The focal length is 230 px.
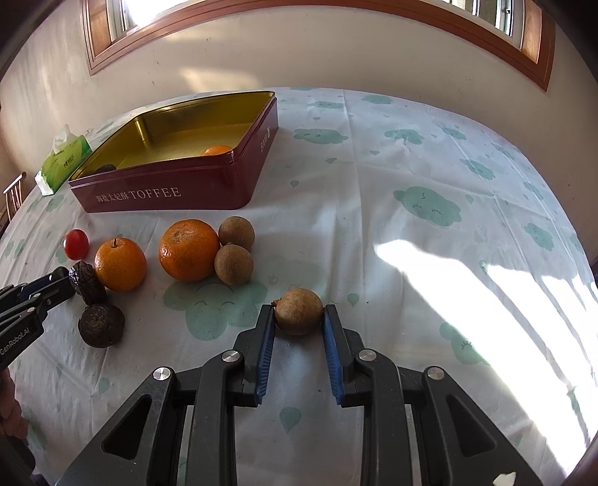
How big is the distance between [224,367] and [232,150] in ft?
0.444

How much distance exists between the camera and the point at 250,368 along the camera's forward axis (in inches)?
2.69

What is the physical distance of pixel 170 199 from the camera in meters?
0.174

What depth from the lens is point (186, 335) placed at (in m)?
0.121

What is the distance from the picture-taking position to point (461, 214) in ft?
0.583

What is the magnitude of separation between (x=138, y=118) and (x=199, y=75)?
0.374 m

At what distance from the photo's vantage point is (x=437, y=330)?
0.119 metres

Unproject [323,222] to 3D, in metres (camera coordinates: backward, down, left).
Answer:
(-0.168, -0.023, -0.019)

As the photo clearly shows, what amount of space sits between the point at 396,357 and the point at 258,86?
663 millimetres

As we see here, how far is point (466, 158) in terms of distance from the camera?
247 mm

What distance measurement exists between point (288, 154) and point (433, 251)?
0.551ft

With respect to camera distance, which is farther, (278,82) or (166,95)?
(166,95)

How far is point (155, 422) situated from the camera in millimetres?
40

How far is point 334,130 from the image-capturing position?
0.862 ft

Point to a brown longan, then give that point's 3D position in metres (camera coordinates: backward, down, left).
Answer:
(299, 310), at (-0.108, 0.027, -0.001)

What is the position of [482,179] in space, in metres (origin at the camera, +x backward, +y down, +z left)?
(-0.219, -0.098, -0.244)

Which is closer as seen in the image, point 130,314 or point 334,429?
point 334,429

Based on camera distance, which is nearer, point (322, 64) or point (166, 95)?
point (322, 64)
